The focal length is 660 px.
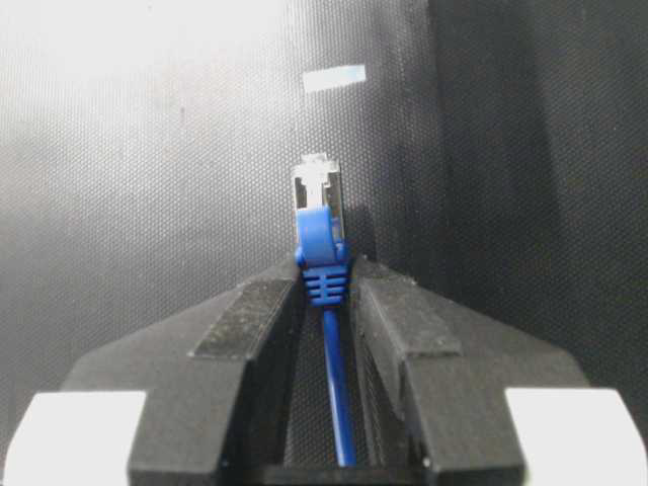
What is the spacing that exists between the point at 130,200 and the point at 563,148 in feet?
0.382

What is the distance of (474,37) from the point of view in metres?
0.176

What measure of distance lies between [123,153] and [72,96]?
0.96 inches

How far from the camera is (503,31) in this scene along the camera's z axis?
0.574 ft

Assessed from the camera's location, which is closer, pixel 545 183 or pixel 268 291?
pixel 268 291

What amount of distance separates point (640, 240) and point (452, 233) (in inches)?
1.79

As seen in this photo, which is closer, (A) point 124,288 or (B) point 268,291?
(B) point 268,291

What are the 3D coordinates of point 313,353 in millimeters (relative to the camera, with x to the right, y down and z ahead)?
(-2, 27, 177)

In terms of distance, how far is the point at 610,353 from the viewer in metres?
0.157

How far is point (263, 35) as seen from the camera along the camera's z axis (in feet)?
0.607

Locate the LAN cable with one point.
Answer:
(322, 265)

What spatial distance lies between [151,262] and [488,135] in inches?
3.77

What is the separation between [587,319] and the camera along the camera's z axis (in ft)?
0.524

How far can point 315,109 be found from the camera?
0.179 m

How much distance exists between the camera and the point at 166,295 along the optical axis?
0.176 meters

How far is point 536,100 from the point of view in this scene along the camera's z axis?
17.0 cm

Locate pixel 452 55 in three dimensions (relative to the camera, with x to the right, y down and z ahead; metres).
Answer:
(0.035, -0.053, 0.176)
